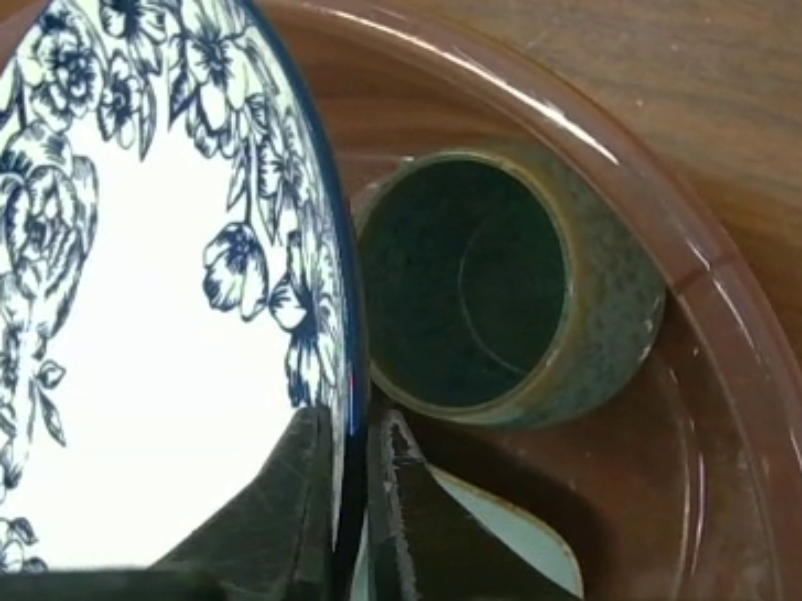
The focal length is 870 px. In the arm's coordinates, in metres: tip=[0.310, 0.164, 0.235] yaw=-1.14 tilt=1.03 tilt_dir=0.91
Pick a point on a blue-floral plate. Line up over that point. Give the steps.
Blue-floral plate: at (144, 300)
Going straight down, the gripper lands at: (714, 364)
Offset right in the image ≈ -0.075 m
Offset up in the image ≈ 0.022 m
Image right, in the arm's axes = (cos(yaw), sin(yaw)) = (cos(-1.14), sin(-1.14)) = (0.418, -0.909)
Image up, in the arm's axes = (-sin(yaw), cos(yaw)) = (0.909, 0.418)
Move = offset right × image right + offset up × image up = -0.075 × (0.418, -0.909) + 0.022 × (0.909, 0.418) = (-0.011, 0.077) m
New position = tip + move = (0.310, 0.164) + (-0.011, 0.077) = (0.299, 0.241) m
Length of the move = √((-0.011)² + 0.077²) = 0.078 m
Lined up already (within 0.02 m)? 0.078 ≥ 0.02, so no
